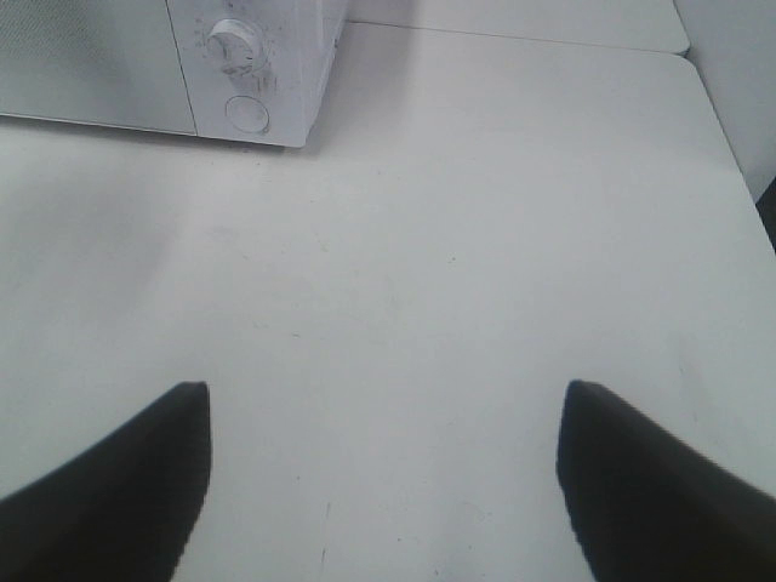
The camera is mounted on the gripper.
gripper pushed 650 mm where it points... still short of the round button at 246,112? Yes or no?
No

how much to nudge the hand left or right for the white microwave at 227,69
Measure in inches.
That's 4.3 in left.

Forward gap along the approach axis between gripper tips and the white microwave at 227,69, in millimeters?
That'd be 369 mm.

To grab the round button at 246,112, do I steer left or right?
Easy: left.

